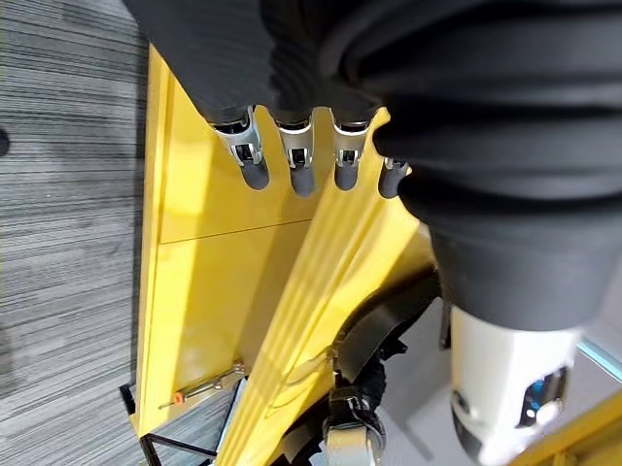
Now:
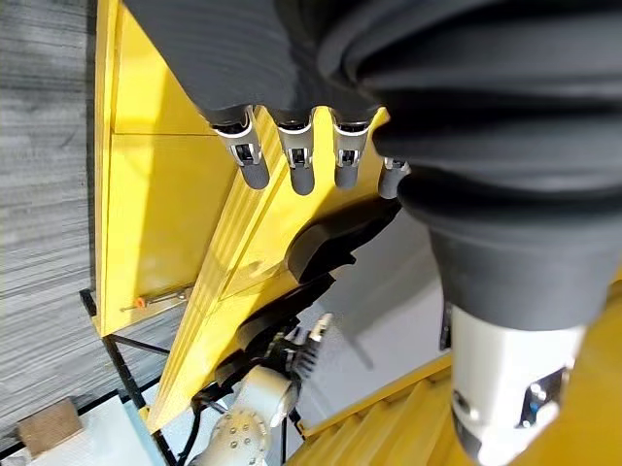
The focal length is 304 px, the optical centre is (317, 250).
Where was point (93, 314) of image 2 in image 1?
[132, 411]
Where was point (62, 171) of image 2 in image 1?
[111, 275]
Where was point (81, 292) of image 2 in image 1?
[120, 388]
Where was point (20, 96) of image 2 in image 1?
[77, 216]
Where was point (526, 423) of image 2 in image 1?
on the gripper
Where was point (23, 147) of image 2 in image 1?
[77, 258]
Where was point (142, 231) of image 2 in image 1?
[181, 327]
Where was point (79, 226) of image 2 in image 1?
[123, 324]
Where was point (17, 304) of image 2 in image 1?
[59, 406]
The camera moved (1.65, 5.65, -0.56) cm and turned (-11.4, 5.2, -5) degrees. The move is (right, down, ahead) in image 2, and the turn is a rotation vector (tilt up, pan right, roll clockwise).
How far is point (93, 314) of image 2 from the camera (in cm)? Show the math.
Match in image 1: (132, 411)
Lens distortion: small
Corrected for the turn = (132, 411) rotated by (11.4, -5.2, 5) degrees = (97, 330)
Parallax in y = 330 - 314 = 16 px
Pixels from centre = 330 - 250 = 80 px
Depth = (focal length * move down - pixels from centre * move ahead) / parallax = (304 * 5.65 - 80 * (-0.56)) / 16 = (1717.6 - (-44.8)) / 16 = 1762.4 / 16 = 110.2 cm
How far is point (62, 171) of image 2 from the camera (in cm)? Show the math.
Match in image 1: (111, 275)
Lens distortion: small
Corrected for the turn = (111, 275) rotated by (11.4, -5.2, 5) degrees = (67, 193)
Parallax in y = 193 - 171 = 22 px
Pixels from centre = 193 - 250 = -57 px
Depth = (focal length * move down - pixels from centre * move ahead) / parallax = (304 * 5.65 - (-57) * (-0.56)) / 22 = (1717.6 - 31.92) / 22 = 1685.68 / 22 = 76.6 cm
